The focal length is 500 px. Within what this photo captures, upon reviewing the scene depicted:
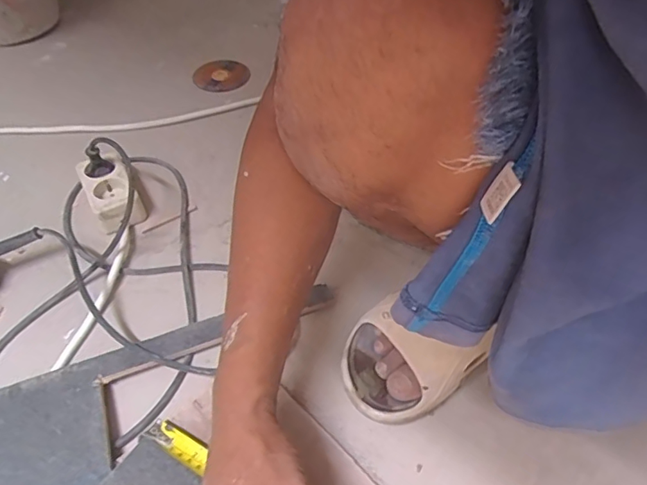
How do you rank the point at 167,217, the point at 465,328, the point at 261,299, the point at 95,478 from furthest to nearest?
the point at 167,217 > the point at 95,478 > the point at 261,299 > the point at 465,328

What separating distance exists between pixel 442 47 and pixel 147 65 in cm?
131.0

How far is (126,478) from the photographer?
1.334 ft

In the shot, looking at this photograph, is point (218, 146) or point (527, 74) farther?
point (218, 146)

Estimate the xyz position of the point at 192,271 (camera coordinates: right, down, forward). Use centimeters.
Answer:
(-15.2, 3.4, 58.0)

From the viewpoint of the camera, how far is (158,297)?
1.870ft

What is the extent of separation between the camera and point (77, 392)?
46.2cm

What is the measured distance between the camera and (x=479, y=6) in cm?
16.0

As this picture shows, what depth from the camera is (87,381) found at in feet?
1.546

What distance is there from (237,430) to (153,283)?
0.958 feet

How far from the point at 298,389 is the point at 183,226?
265mm

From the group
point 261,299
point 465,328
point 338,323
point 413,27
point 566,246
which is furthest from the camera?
point 338,323

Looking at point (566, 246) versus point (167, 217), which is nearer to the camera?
point (566, 246)

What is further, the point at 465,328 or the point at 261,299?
the point at 261,299

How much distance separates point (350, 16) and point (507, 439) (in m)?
0.415

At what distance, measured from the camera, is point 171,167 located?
2.310 feet

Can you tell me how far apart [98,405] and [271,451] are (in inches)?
8.23

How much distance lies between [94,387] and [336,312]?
0.249m

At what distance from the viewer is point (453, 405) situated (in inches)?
18.66

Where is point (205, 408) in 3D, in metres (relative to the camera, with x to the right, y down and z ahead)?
(-0.110, 0.155, 0.465)

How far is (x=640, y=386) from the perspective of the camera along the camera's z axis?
0.222 metres

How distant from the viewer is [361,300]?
1.851 ft

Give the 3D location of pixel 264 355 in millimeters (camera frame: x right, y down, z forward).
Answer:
(-42, 81, 358)
